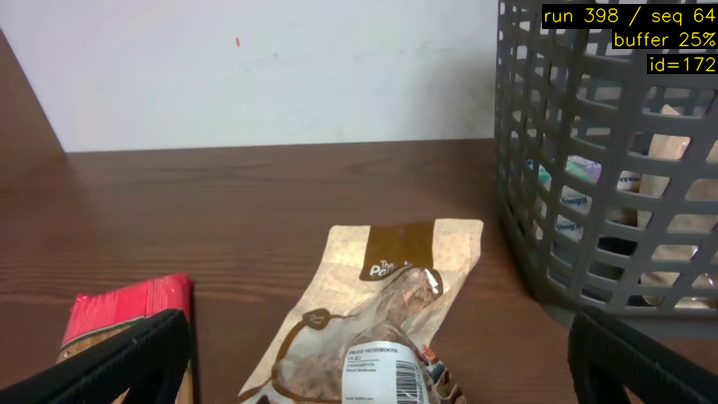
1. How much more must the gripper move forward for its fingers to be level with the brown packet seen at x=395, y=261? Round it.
around 22 centimetres
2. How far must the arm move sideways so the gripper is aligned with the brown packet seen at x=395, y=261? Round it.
3 centimetres right
